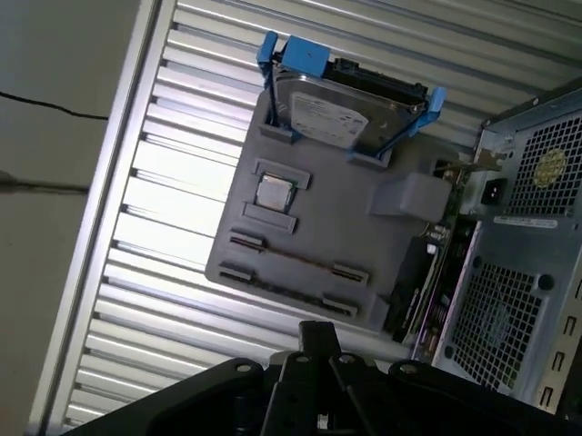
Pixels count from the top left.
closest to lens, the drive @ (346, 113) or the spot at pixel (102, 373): The drive @ (346, 113).
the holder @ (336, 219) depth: 369 mm.
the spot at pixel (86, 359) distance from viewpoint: 381 mm.
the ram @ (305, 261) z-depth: 367 mm.
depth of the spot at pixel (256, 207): 361 mm.
